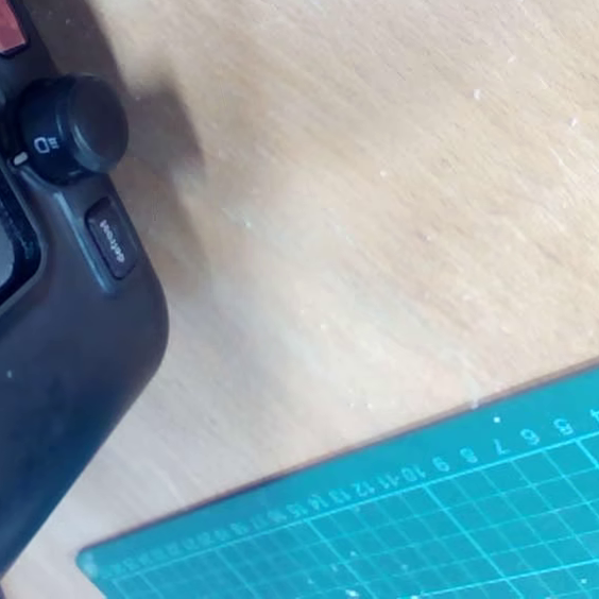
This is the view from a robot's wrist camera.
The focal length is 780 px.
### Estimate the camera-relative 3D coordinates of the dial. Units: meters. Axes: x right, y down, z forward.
[-0.040, -0.033, 0.251]

